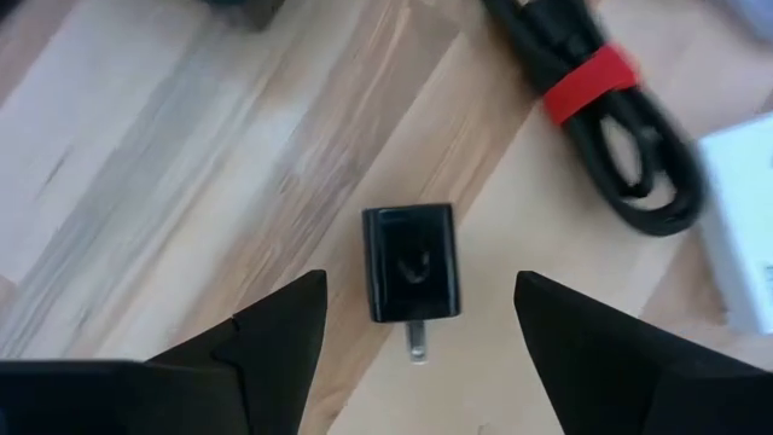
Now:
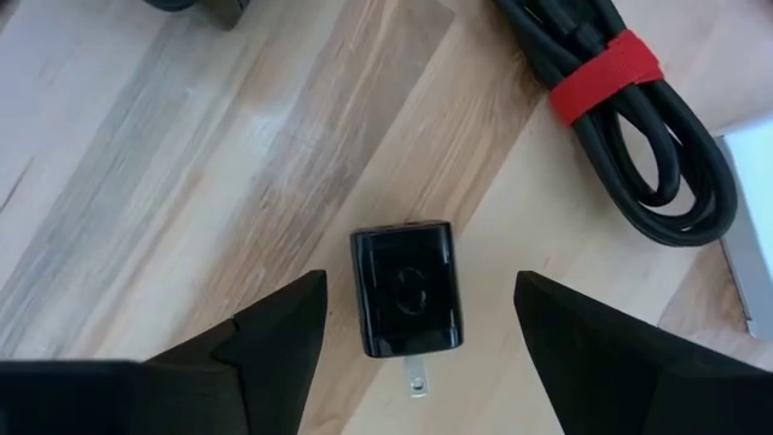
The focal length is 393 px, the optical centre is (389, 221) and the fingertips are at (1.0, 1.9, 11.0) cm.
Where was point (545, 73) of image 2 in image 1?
[538, 78]
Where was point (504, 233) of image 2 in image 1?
[501, 224]
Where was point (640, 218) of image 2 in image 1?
[622, 208]
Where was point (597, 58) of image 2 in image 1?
[583, 66]
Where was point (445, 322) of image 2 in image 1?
[445, 291]
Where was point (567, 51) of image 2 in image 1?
[557, 59]
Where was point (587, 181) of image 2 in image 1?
[576, 181]
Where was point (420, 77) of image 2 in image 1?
[427, 82]
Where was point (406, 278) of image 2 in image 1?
[411, 250]
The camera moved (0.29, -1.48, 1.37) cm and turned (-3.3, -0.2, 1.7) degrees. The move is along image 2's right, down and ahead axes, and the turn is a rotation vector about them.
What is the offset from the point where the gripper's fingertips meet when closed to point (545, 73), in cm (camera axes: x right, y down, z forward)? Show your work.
In image 1: (538, 78)
Lens distortion: small
Corrected for the turn = (538, 78) rotated by (3.3, 0.2, -1.7) degrees = (538, 47)
Parallax in y = 47 - 73 = -26 px
Pixels from centre = 47 - 221 = -174 px
Depth = (focal length * move down - pixels from centre * move ahead) / parallax = (393 * (-1.48) - (-174) * 1.37) / (-26) = (-581.64 - (-238.38)) / (-26) = -343.26 / (-26) = 13.2 cm
Right of the camera = (x - centre x) * depth / focal length = (545 - 389) * 13.2 / 393 = 5.2 cm
Down from the camera = (y - centre y) * depth / focal length = (73 - 221) * 13.2 / 393 = -5.0 cm
From the fingertips = (right, down, depth) - fingertips = (5.2, -5.0, 13.2) - (1.0, 1.9, 11.0) = (4.2, -6.9, 2.2) cm
Between the fingers? no
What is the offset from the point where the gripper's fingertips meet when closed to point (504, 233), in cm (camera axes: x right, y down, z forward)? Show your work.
In image 1: (501, 224)
Lens distortion: small
Corrected for the turn = (501, 224) rotated by (3.3, 0.2, -1.7) degrees = (502, 198)
Parallax in y = 198 - 233 = -35 px
Pixels from centre = 198 - 221 = -23 px
Depth = (focal length * move down - pixels from centre * move ahead) / parallax = (393 * (-1.48) - (-23) * 1.37) / (-35) = (-581.64 - (-31.51)) / (-35) = -550.13 / (-35) = 15.7 cm
Right of the camera = (x - centre x) * depth / focal length = (504 - 389) * 15.7 / 393 = 4.6 cm
Down from the camera = (y - centre y) * depth / focal length = (233 - 221) * 15.7 / 393 = 0.5 cm
From the fingertips = (right, down, depth) - fingertips = (4.6, 0.5, 15.7) - (1.0, 1.9, 11.0) = (3.6, -1.4, 4.7) cm
Between the fingers? no
